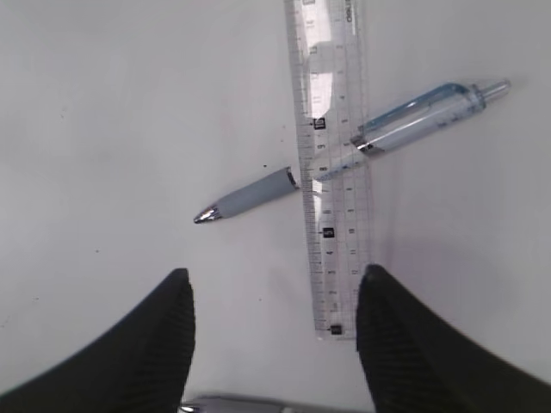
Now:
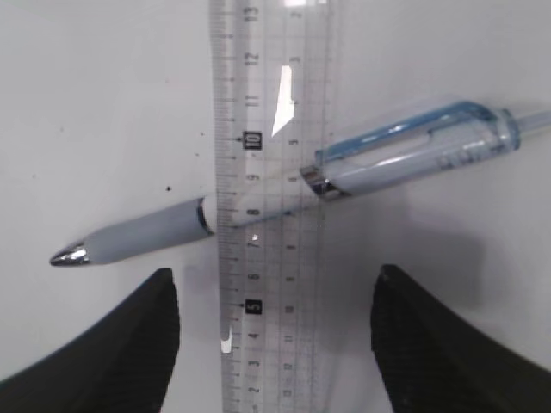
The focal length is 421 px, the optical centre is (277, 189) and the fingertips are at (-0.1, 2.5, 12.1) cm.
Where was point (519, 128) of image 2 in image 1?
[483, 95]
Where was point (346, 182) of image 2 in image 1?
[380, 143]
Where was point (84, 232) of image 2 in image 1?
[214, 198]
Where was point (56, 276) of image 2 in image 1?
[199, 231]
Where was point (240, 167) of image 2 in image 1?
[313, 141]
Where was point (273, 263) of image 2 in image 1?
[339, 201]
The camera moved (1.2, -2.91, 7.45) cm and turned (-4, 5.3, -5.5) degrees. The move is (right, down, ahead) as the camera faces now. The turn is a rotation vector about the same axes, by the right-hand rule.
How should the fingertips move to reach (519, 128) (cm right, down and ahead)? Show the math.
In image 1: (483, 95)
Lens distortion: small
Without the rotation = (483, 95) rotated by (4, -5.3, 5.5) degrees = (449, 86)
Parallax in x = 449 - 519 = -70 px
Pixels from centre = 449 - 277 = 172 px
Depth = (focal length * move right - pixels from centre * move ahead) / parallax = (421 * 1.2 - 172 * 7.45) / (-70) = (505.2 - 1281.4) / (-70) = -776.2 / (-70) = 11.1 cm
Right of the camera = (x - centre x) * depth / focal length = (519 - 277) * 11.1 / 421 = 6.4 cm
Down from the camera = (y - centre y) * depth / focal length = (128 - 189) * 11.1 / 421 = -1.6 cm
Offset = (right, down, depth) - fingertips = (6.4, -1.6, 11.1) - (-0.1, 2.5, 12.1) = (6.5, -4.1, -1.0) cm
If I closed now, would that point be between the fingertips? no
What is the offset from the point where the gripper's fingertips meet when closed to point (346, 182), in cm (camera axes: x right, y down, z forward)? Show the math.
In image 1: (380, 143)
Lens distortion: small
Without the rotation = (380, 143) rotated by (4, -5.3, 5.5) degrees = (346, 122)
Parallax in y = 122 - 182 = -60 px
Pixels from centre = 122 - 189 = -67 px
Depth = (focal length * move down - pixels from centre * move ahead) / parallax = (421 * (-2.91) - (-67) * 7.45) / (-60) = (-1225.11 - (-499.15)) / (-60) = -725.96 / (-60) = 12.1 cm
Right of the camera = (x - centre x) * depth / focal length = (346 - 277) * 12.1 / 421 = 2.0 cm
Down from the camera = (y - centre y) * depth / focal length = (182 - 189) * 12.1 / 421 = -0.2 cm
Offset = (right, down, depth) - fingertips = (2.0, -0.2, 12.1) - (-0.1, 2.5, 12.1) = (2.1, -2.7, 0.0) cm
If I closed now, would that point be between the fingertips? no
